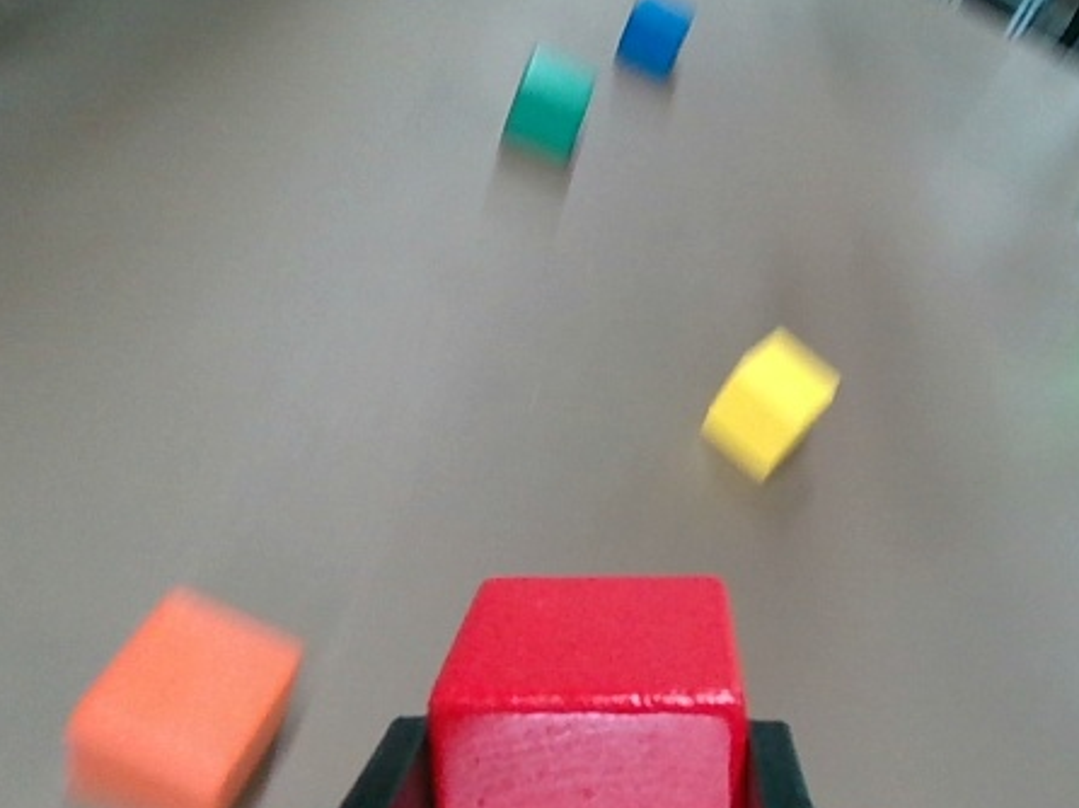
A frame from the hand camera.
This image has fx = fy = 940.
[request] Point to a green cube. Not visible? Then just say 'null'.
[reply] [550, 102]
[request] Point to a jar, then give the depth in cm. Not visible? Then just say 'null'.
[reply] null
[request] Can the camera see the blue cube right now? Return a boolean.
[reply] true
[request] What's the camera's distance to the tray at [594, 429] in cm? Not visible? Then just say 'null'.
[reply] null
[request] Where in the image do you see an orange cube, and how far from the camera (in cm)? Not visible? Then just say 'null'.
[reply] [182, 707], 29.4 cm
